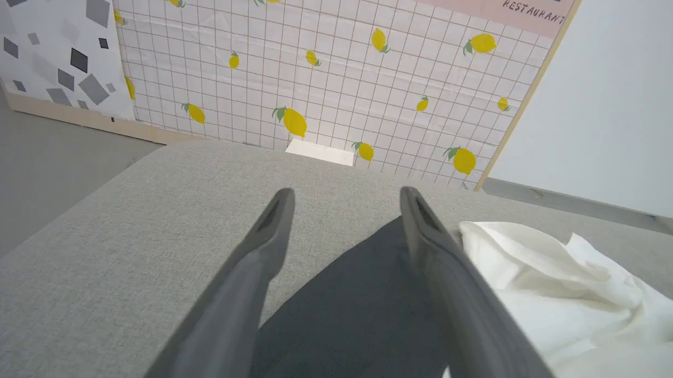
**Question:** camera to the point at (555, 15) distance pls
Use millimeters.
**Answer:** 668

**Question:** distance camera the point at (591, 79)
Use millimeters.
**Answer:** 903

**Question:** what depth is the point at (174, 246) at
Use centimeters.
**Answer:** 24.2

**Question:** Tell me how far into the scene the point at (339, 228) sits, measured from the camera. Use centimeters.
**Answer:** 29.1

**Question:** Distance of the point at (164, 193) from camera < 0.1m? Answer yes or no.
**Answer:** No.

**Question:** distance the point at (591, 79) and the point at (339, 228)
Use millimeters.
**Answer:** 1171

